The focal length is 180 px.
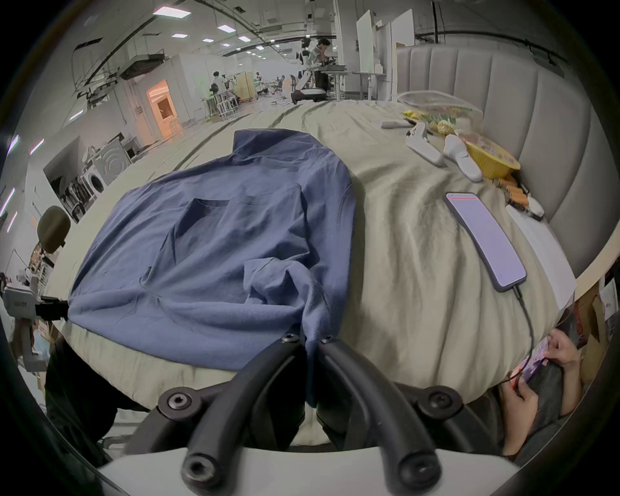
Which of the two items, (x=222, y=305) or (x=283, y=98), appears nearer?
(x=222, y=305)

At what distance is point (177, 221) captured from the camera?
0.731 ft

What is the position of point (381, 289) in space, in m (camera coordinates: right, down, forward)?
(0.063, 0.036, 0.151)

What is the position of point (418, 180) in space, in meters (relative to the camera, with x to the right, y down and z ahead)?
(0.171, -0.106, 0.244)

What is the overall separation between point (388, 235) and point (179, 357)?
0.790 ft

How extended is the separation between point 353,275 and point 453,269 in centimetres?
10.9

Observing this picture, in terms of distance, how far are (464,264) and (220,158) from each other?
1.462ft

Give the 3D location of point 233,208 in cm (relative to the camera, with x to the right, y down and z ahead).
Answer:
(-10.4, -5.3, 23.1)

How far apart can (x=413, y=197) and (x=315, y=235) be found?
0.493ft

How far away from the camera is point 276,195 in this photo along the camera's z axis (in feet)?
0.776

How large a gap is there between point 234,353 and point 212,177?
1.069ft

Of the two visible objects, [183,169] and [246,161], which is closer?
[246,161]

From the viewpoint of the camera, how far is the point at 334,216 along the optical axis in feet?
0.644

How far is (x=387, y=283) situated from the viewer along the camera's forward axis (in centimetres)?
15.4

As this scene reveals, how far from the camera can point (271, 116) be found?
2.007ft

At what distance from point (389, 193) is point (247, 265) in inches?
7.90

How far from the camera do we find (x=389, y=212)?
0.206 metres

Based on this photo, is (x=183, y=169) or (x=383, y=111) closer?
(x=183, y=169)

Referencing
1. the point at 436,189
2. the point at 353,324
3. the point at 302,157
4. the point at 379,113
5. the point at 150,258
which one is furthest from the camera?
the point at 379,113

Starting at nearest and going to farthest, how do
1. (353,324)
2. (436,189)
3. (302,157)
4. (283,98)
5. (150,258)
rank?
(353,324)
(150,258)
(436,189)
(302,157)
(283,98)

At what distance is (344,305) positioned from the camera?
143mm

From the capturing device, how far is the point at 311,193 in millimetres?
222

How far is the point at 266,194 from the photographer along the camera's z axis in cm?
24.8
